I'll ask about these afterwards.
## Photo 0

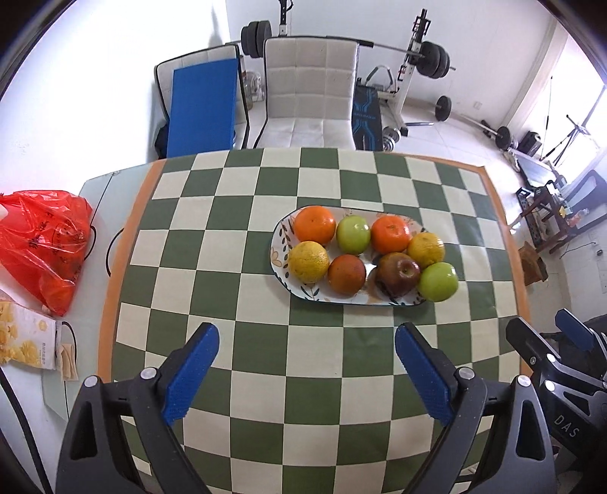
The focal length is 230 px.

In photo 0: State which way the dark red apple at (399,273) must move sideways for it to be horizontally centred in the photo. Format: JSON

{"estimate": "left"}

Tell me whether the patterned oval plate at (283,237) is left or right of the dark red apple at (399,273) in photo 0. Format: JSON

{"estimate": "left"}

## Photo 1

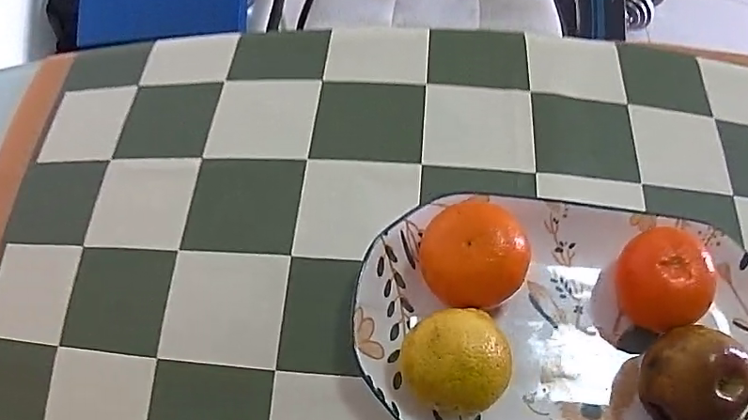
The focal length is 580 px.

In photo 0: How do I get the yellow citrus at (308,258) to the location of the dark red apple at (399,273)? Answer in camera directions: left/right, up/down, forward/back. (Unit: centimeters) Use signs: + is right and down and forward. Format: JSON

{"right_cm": 12, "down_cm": 2, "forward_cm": -1}

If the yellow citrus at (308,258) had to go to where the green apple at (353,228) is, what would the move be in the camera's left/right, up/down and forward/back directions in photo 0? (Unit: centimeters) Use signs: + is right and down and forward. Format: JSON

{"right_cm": 6, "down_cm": -4, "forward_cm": 3}

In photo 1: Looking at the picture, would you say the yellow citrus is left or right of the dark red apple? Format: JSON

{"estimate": "left"}

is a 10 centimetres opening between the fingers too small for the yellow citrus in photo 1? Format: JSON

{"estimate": false}

